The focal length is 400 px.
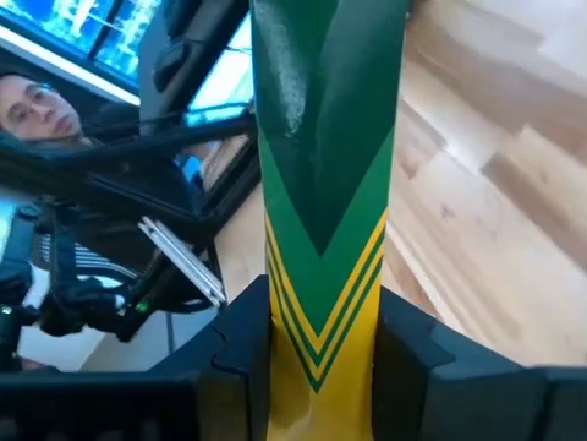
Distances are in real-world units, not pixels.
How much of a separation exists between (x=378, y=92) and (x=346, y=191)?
17 millimetres

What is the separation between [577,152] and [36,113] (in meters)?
0.995

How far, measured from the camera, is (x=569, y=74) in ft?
0.931

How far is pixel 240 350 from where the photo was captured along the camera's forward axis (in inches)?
2.52

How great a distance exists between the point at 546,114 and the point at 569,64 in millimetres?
38

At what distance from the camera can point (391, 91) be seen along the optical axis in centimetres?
6.5

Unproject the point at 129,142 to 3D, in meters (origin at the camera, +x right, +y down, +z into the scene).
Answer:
(-0.193, -0.091, 0.457)

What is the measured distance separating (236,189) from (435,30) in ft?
1.009

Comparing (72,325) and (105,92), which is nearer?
(72,325)

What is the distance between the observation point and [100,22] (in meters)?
2.678

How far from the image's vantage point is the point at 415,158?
0.360 m

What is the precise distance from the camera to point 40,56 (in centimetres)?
245.6

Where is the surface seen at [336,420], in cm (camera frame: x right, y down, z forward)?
(0.9, 4.0, 7.9)

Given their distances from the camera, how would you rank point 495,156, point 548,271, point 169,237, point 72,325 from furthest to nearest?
point 72,325 > point 169,237 > point 495,156 > point 548,271

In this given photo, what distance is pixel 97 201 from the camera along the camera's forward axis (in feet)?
1.601

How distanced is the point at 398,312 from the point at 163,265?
63.2cm

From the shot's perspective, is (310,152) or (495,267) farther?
(495,267)

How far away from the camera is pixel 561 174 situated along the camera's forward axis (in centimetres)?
26.6

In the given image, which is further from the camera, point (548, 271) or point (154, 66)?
point (154, 66)

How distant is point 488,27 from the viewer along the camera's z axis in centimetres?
34.7

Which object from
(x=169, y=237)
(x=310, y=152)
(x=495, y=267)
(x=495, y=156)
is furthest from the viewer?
(x=169, y=237)

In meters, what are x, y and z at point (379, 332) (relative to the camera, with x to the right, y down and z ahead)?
(0.017, 0.022, 0.078)

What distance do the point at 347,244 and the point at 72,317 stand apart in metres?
0.683
